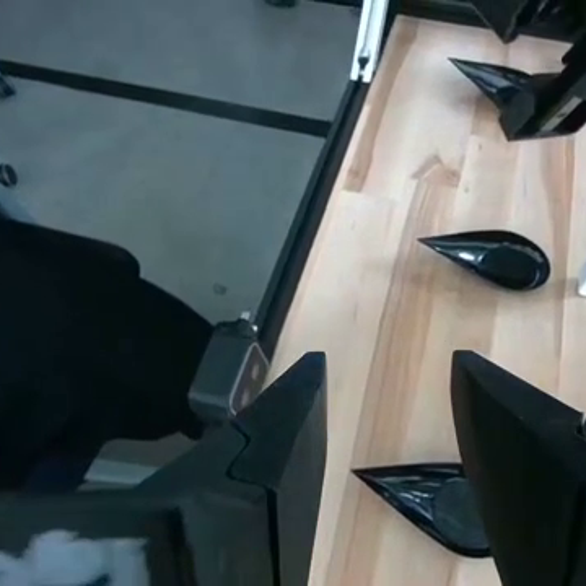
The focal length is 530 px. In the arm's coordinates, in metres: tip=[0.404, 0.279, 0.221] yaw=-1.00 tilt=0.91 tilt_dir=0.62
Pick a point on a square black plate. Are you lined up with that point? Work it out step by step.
Square black plate: at (438, 495)
Going straight down, the gripper lands at: (396, 529)
Gap right in the image ≈ 0.023 m
Gap up in the image ≈ 0.016 m
Image right, in the arm's axes = (cos(yaw), sin(yaw)) = (cos(-1.00), sin(-1.00)) = (0.540, -0.841)
Image up, in the arm's axes = (-sin(yaw), cos(yaw)) = (0.841, 0.540)
Move = gap right × image right + gap up × image up = 0.023 × (0.540, -0.841) + 0.016 × (0.841, 0.540) = (0.026, -0.011) m
Target = tip + move = (0.404, 0.279) + (0.026, -0.011) = (0.430, 0.268) m
Distance to move = √(0.026² + (-0.011)²) = 0.028 m
Lined up (within 0.02 m)? 0.028 ≥ 0.02, so no
